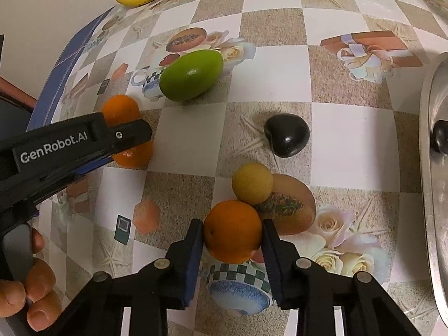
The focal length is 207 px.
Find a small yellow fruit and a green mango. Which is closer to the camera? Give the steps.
Small yellow fruit: pixel (252, 183), depth: about 11.7 cm
Green mango: pixel (192, 74), depth: about 14.2 cm
Compare the depths: 11.7 < 14.2
Closer to the camera: small yellow fruit
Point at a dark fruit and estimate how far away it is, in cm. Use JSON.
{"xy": [286, 139], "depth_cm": 11.5}
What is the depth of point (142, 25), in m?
0.24
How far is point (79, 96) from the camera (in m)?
0.25
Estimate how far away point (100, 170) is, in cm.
19.1
